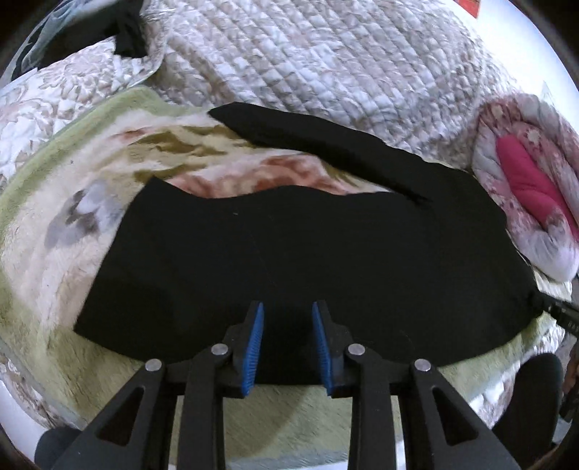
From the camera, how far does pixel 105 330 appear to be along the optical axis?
0.097 m

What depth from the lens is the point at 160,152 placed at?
199mm

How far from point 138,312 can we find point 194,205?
10.5 cm

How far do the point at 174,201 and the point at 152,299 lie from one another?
9.4 cm

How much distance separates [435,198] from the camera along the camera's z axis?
27.4 cm

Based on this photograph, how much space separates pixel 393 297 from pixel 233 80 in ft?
1.491

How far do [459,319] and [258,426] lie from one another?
0.190 meters

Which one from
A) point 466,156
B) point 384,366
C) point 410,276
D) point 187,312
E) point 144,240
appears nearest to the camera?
point 384,366

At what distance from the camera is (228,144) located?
26.9 cm

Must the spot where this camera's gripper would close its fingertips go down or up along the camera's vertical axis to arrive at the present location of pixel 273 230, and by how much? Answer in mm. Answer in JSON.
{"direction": "up", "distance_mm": 49}

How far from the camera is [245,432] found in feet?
0.292

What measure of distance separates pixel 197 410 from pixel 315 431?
0.286ft

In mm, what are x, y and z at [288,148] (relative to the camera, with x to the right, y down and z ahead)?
(4, -144, 297)

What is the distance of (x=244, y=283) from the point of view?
14.1 centimetres

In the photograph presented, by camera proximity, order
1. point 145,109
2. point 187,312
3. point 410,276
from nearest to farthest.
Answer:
point 187,312 → point 410,276 → point 145,109

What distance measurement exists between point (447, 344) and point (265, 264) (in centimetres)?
16.7

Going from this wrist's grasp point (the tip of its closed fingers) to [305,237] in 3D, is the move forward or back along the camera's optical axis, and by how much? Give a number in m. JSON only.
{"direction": "forward", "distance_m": 0.048}

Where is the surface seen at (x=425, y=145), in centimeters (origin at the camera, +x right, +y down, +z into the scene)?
(35.8, -26.4, 44.5)

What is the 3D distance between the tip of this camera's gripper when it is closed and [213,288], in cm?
4.6

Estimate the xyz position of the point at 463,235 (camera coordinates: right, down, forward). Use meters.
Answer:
(0.242, -0.017, 0.233)

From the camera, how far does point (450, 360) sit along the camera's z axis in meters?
0.129

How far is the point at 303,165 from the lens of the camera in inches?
10.37

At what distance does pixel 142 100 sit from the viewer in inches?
10.45

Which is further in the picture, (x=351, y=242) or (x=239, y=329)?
(x=351, y=242)

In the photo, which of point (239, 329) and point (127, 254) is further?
point (127, 254)

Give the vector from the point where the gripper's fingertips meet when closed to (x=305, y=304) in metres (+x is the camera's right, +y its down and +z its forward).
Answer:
(0.012, 0.002, 0.010)

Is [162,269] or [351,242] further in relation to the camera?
[351,242]
